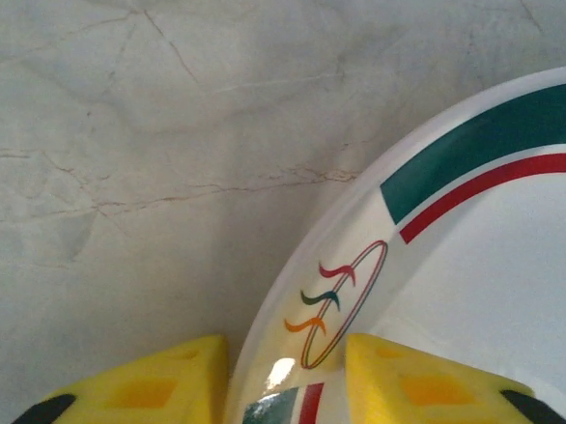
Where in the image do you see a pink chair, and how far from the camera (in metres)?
This image doesn't seem to have a pink chair in it.

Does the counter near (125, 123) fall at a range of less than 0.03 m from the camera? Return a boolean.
False

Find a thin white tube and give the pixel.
I don't see any thin white tube in this image.

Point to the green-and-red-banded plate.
(482, 268)

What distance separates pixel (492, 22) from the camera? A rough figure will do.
About 0.09 m from the camera.

